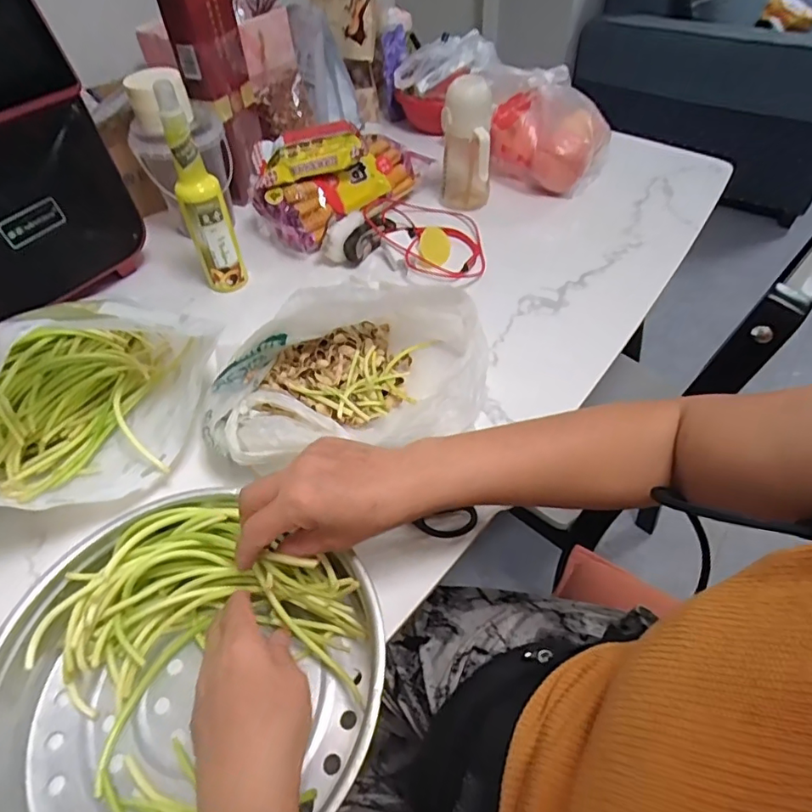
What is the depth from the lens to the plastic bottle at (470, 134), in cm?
78.4
